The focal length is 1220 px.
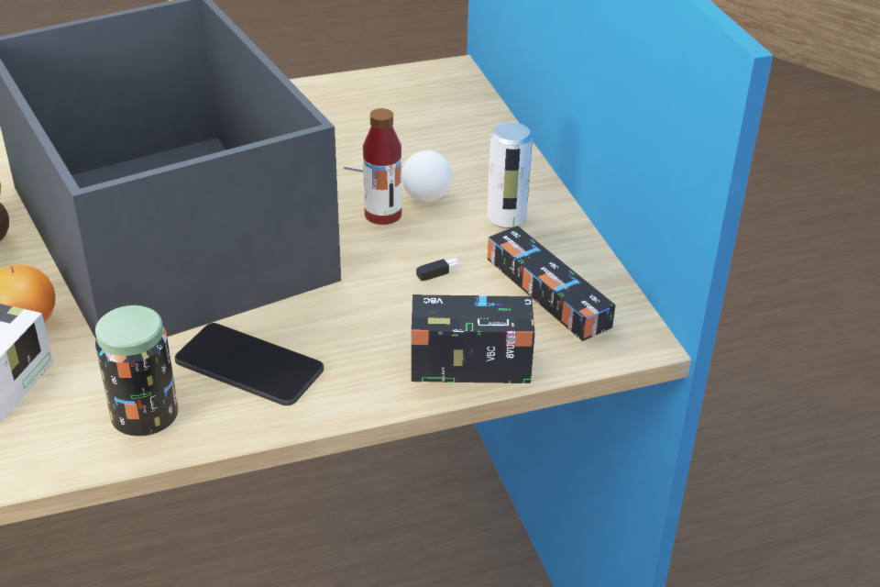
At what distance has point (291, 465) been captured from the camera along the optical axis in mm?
2288

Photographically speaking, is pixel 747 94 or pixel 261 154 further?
pixel 261 154

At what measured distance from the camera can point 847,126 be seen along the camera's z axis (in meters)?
3.315

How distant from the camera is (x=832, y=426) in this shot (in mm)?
2394

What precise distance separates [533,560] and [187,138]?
0.940 metres

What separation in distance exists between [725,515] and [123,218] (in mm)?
1332

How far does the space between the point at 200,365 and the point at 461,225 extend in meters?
0.420

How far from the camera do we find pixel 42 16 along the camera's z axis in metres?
3.764

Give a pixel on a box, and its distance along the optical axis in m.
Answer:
(551, 282), 1.460 m

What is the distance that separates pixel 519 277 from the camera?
1504 mm

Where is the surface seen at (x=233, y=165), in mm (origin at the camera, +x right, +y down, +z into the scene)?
(-227, -140, 1341)

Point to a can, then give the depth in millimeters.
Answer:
[509,174], 1556 millimeters

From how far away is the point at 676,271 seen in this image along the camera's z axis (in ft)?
4.614

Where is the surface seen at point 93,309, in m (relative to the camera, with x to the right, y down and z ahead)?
(-0.387, 0.018, 1.365)

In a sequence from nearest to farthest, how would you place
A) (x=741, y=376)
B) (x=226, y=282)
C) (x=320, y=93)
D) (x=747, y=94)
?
(x=747, y=94) < (x=226, y=282) < (x=320, y=93) < (x=741, y=376)

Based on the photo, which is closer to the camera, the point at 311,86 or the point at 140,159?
the point at 140,159

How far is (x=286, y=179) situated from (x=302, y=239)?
9.0 centimetres

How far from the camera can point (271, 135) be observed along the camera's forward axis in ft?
5.094

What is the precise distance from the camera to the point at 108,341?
48.06 inches
